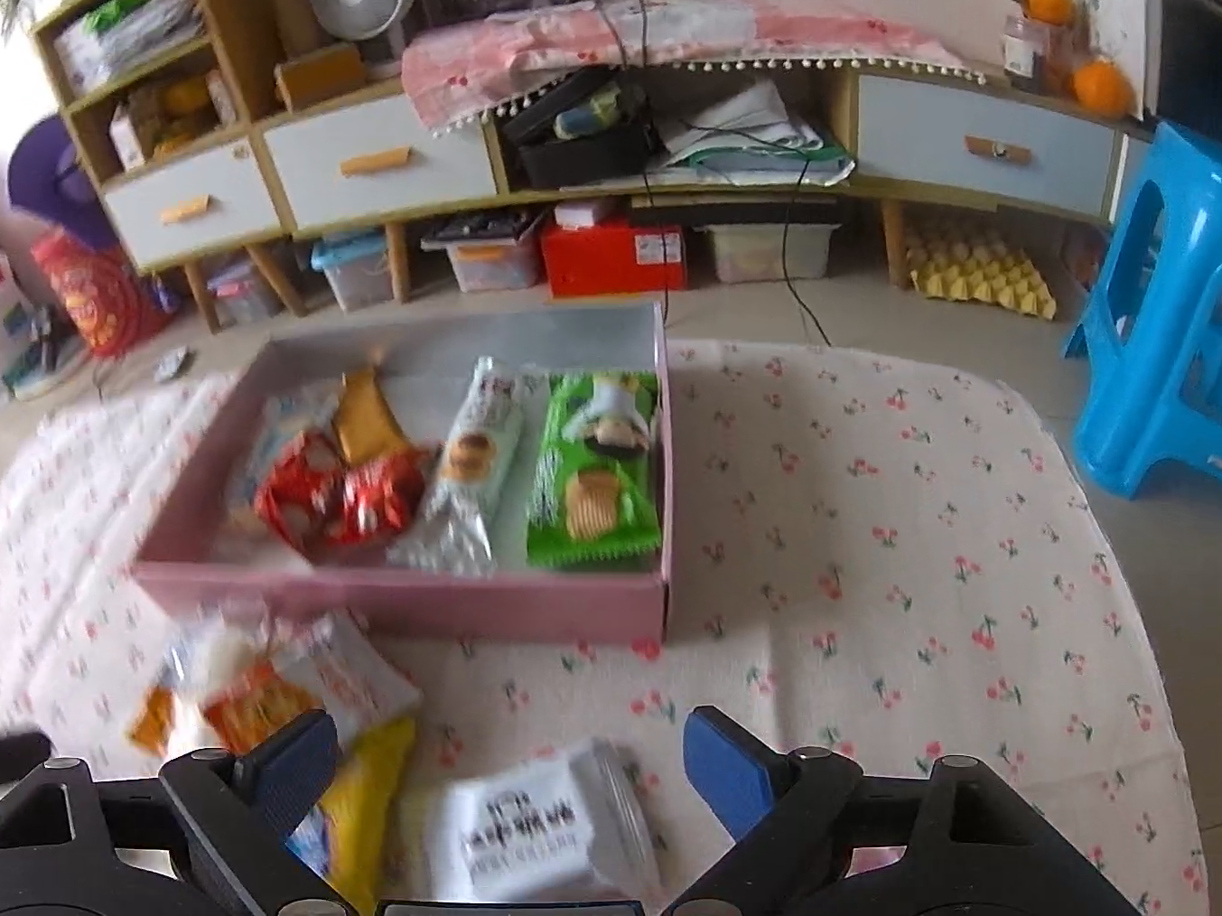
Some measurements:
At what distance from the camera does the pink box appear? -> 380 millimeters.
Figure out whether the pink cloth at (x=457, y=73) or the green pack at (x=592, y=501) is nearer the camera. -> The green pack.
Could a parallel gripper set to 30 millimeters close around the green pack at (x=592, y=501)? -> No.
